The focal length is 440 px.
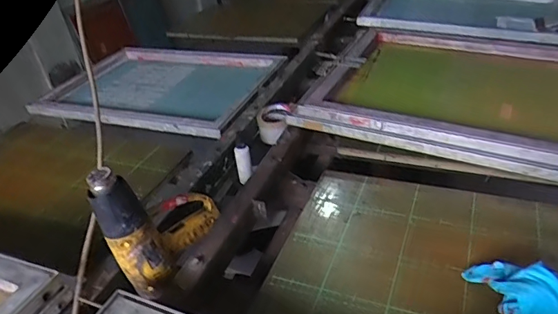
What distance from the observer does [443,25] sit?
1.234 m

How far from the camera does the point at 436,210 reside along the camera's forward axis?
764 mm

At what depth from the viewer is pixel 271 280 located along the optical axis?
0.708m

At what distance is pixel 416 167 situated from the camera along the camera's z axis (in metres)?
0.928

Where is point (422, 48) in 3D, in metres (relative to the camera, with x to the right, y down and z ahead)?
(0.381, -0.288, 1.176)

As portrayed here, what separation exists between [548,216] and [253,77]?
81.4 cm

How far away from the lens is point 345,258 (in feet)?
2.347

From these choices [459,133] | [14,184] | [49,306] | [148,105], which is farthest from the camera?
[148,105]

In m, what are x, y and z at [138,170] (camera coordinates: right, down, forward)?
(-0.323, 0.031, 1.021)

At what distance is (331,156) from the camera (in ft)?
3.333

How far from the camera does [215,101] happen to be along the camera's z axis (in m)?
1.155

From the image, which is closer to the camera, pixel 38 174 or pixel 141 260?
pixel 141 260

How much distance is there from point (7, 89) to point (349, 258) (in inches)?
95.25

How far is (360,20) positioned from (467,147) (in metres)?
0.735

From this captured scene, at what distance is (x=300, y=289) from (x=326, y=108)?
40.2 cm

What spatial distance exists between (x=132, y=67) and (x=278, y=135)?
2.172 feet

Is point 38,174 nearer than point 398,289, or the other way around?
point 398,289

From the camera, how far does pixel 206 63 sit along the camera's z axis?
4.580 ft

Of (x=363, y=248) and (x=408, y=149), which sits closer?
(x=363, y=248)

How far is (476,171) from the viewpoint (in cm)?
86.0

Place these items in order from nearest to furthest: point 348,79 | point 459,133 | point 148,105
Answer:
point 459,133 → point 348,79 → point 148,105

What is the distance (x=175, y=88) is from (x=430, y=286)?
0.893 meters

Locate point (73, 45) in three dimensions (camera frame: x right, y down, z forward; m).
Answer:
(-1.161, -0.626, 2.509)
